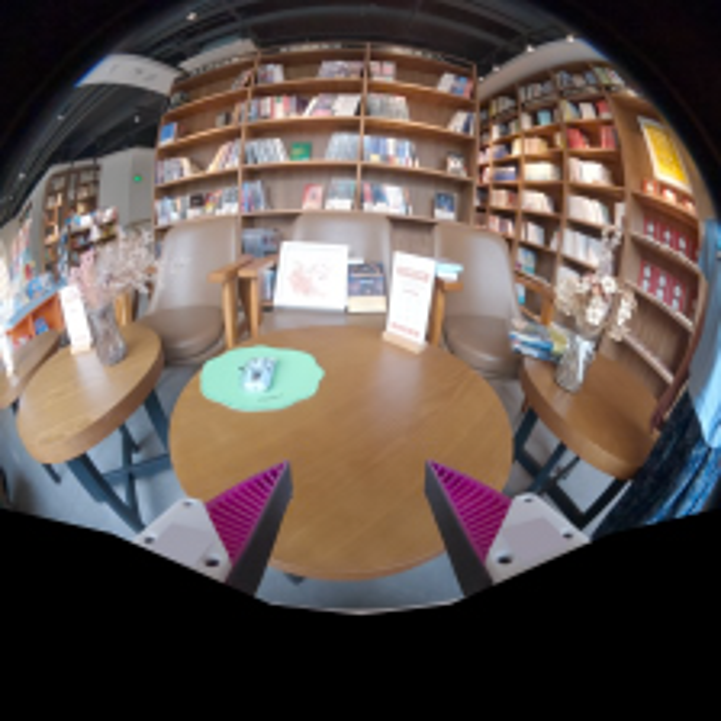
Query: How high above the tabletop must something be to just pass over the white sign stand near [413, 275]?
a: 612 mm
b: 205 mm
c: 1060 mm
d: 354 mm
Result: b
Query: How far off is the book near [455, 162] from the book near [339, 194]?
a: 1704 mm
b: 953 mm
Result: b
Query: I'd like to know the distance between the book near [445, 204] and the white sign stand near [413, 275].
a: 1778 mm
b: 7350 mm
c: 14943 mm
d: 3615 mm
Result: a
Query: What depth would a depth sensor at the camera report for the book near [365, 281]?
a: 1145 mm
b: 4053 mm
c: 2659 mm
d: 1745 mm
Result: a
